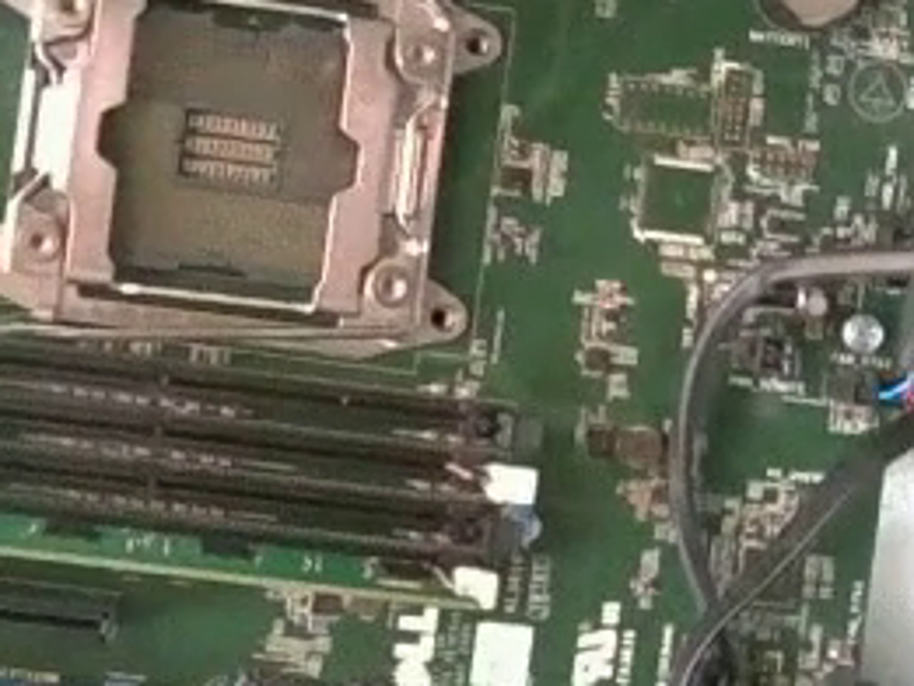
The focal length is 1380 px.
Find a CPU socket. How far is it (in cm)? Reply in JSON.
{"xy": [236, 117], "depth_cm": 27.7}
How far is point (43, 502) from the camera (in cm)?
27.3
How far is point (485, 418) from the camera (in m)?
0.268
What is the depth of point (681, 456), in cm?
27.4
